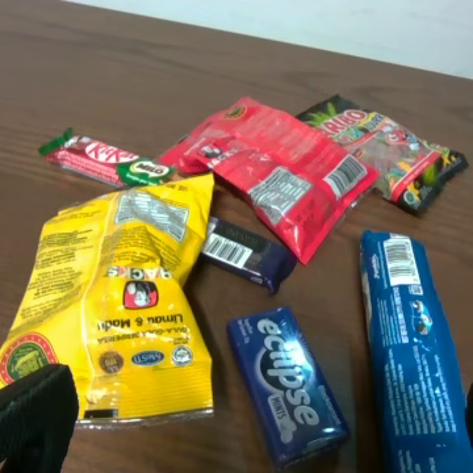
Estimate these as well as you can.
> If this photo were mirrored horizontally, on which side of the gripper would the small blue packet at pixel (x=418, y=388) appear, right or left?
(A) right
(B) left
B
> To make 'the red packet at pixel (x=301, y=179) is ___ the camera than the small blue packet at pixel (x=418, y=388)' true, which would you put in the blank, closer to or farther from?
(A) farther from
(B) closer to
A
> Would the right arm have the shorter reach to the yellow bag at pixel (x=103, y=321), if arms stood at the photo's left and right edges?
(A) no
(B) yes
A
